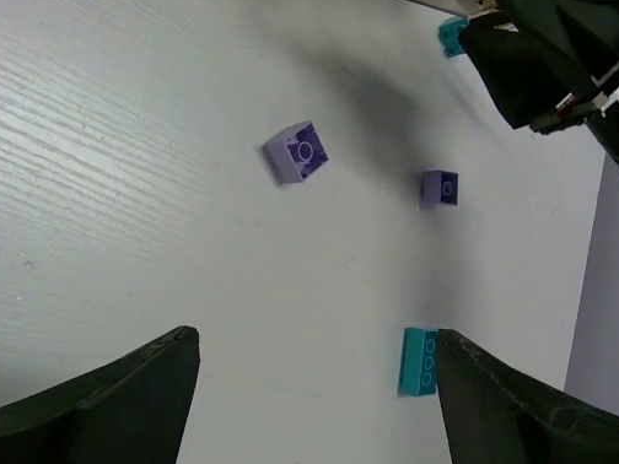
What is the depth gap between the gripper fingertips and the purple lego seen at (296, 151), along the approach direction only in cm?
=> around 19.8 centimeters
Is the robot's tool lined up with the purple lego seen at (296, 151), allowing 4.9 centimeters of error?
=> no
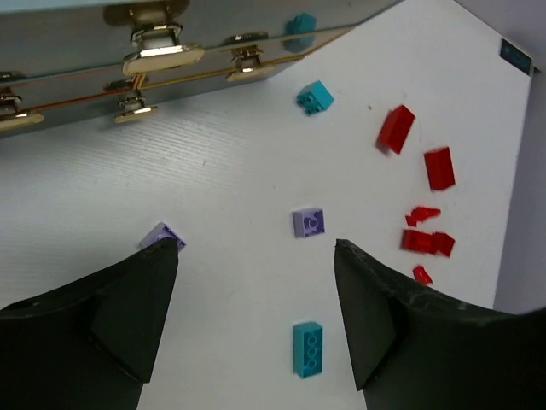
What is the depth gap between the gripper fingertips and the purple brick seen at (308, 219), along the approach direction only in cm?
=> around 17.0 centimeters
